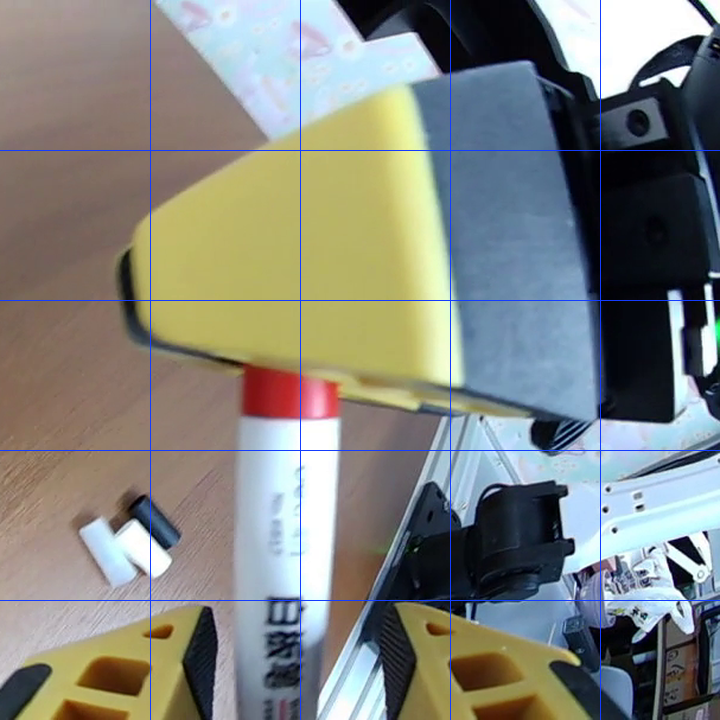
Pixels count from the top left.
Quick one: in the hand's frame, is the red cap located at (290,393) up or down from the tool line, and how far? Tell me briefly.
Estimate: 0.051 metres up.
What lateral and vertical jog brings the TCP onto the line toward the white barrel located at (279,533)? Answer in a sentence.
Move the gripper 0.006 metres to the left and 0.033 metres up.
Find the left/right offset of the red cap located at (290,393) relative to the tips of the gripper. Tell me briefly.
Best guess: 0.004 metres to the left.
